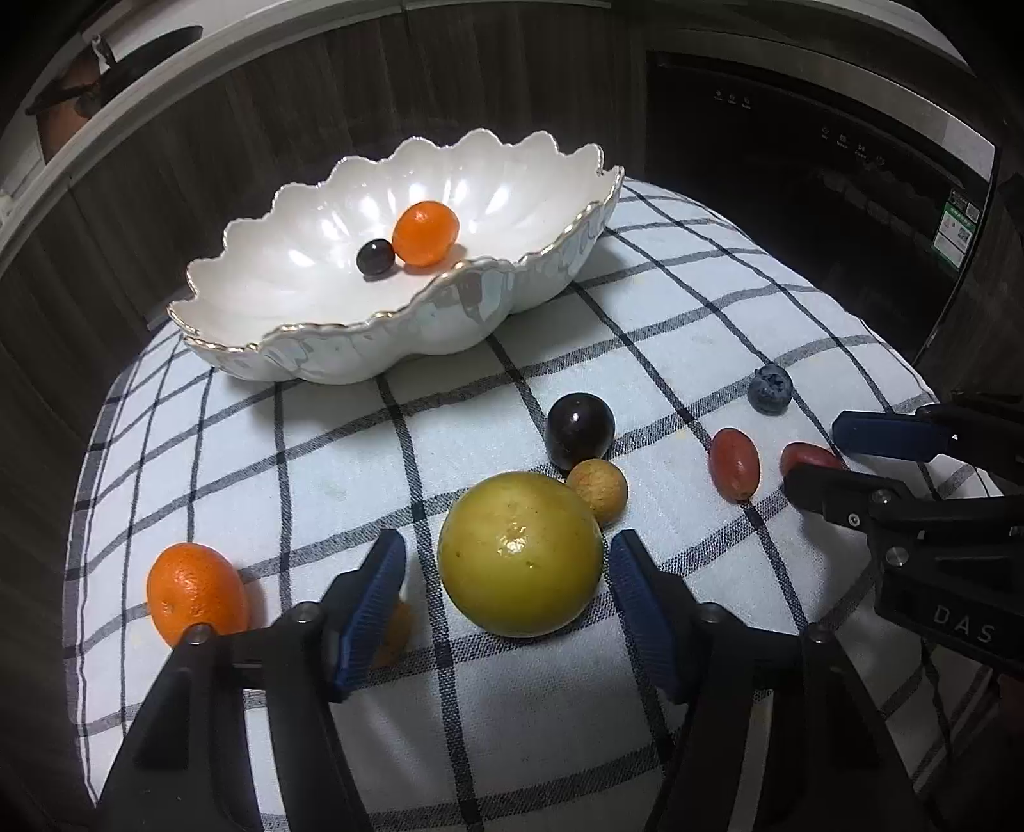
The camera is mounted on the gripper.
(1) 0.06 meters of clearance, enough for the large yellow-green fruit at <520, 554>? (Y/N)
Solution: Y
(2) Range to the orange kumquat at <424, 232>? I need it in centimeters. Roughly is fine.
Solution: 21 centimeters
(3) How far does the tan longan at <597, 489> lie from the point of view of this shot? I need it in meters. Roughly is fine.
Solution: 0.12 meters
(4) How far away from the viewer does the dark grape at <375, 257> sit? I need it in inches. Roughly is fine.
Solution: 9 inches
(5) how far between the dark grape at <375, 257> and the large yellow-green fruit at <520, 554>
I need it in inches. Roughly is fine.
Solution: 8 inches
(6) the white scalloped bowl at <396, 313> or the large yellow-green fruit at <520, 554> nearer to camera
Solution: the large yellow-green fruit
